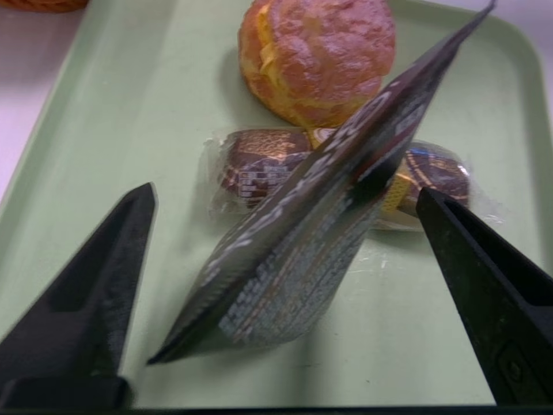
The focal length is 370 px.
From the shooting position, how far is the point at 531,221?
0.673 feet

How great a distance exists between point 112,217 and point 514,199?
207 millimetres

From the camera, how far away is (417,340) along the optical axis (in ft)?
0.566

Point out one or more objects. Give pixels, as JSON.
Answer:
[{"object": "black squeeze tube", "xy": [294, 253]}]

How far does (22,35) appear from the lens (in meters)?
0.203

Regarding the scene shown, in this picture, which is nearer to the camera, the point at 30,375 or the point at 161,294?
the point at 30,375

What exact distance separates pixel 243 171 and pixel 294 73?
2.05 inches

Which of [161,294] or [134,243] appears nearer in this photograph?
[134,243]

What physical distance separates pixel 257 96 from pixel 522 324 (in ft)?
0.512

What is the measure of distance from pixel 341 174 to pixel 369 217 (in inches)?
1.06

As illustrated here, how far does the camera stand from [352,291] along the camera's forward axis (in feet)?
0.578

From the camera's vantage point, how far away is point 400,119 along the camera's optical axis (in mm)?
79

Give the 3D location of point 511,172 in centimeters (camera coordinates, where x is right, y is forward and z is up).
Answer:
(13.3, 21.5, 2.0)

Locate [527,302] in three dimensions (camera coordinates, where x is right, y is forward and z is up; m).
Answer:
(0.055, 0.083, -0.021)

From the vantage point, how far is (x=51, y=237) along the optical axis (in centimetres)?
16.5

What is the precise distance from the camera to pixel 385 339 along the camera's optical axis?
0.171m

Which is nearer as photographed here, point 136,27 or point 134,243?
point 134,243

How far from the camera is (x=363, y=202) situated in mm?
91
